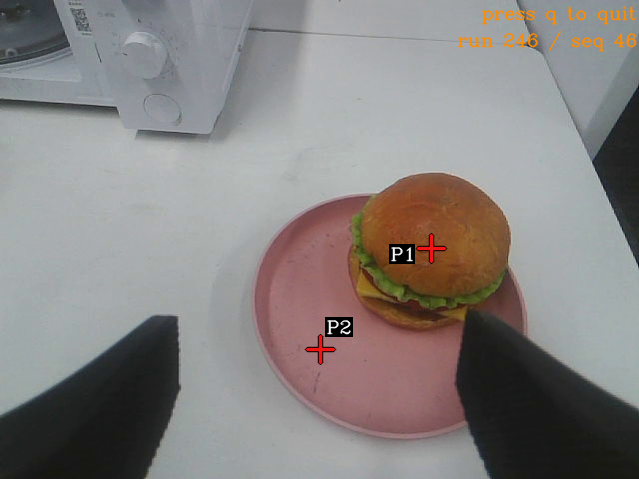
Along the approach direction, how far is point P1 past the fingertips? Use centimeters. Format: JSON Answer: {"estimate_cm": 19.8}
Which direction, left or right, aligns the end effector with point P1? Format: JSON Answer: {"estimate": "right"}
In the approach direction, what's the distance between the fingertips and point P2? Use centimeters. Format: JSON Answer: {"estimate_cm": 21.5}
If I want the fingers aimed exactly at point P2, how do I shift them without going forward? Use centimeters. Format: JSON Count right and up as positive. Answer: {"right_cm": 0.6, "up_cm": -15.4}
